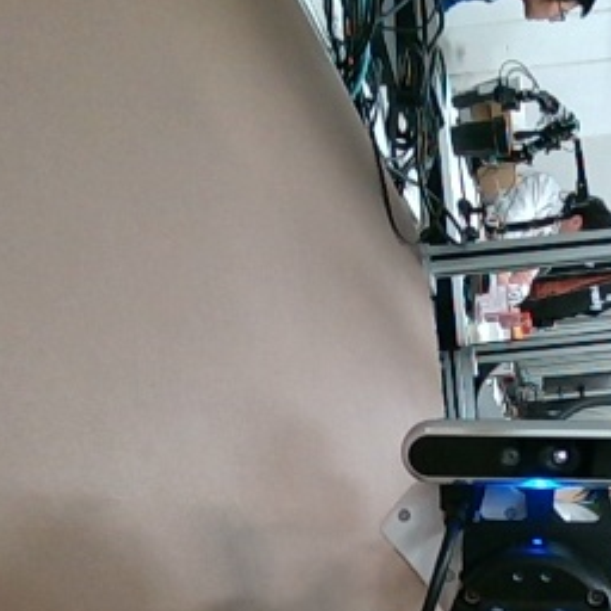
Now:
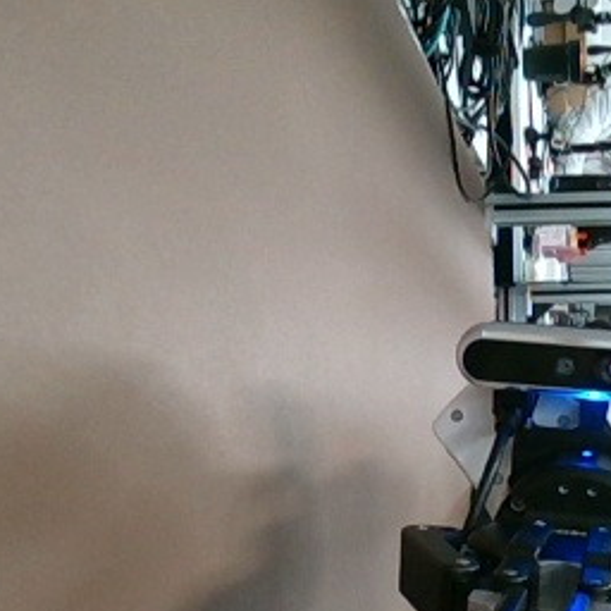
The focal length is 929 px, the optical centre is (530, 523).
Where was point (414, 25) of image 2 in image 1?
[337, 66]
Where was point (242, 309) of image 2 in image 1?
[170, 257]
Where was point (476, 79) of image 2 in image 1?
[402, 131]
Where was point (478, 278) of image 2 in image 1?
[421, 326]
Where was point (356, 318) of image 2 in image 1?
[293, 312]
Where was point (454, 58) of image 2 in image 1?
[379, 106]
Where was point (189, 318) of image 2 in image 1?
[114, 245]
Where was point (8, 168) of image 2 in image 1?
out of view
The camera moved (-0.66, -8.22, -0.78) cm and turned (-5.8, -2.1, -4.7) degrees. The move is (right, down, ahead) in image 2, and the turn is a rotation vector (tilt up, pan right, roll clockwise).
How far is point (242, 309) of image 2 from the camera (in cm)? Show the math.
Same point in image 1: (170, 257)
Lens distortion: small
Corrected for the turn = (170, 257) rotated by (5.8, 2.1, 4.7) degrees = (224, 128)
Parallax in y = 128 - 309 = -181 px
Pixels from centre = 128 - 523 = -395 px
Depth = (focal length · move down - pixels from centre · move ahead) / parallax = (929 · (-8.22) - (-395) · (-0.78)) / (-181) = (-7636.38 - 308.1) / (-181) = -7944.48 / (-181) = 43.9 cm
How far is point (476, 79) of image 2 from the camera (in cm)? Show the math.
Same point in image 1: (402, 131)
Lens distortion: small
Corrected for the turn = (402, 131) rotated by (5.8, 2.1, 4.7) degrees = (469, 8)
Parallax in y = 8 - 79 = -71 px
Pixels from centre = 8 - 523 = -515 px
Depth = (focal length · move down - pixels from centre · move ahead) / parallax = (929 · (-8.22) - (-515) · (-0.78)) / (-71) = (-7636.38 - 401.7) / (-71) = -8038.08 / (-71) = 113.2 cm
